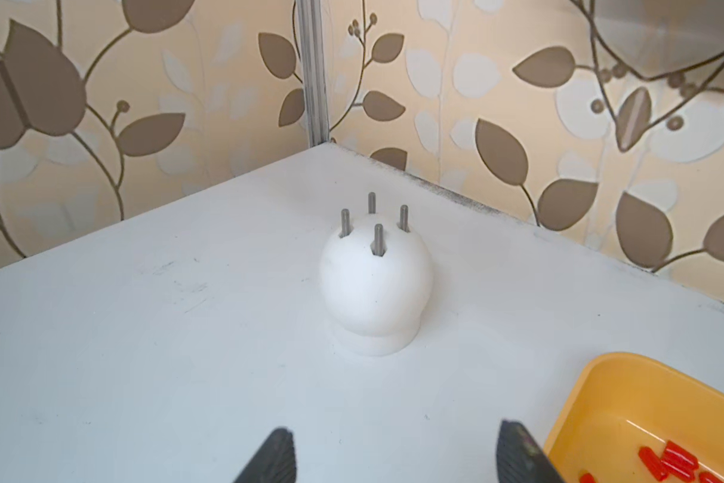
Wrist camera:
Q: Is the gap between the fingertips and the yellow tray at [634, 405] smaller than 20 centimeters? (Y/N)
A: N
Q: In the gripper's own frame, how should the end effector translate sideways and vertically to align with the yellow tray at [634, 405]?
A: 20.9 centimeters right; 20.1 centimeters down
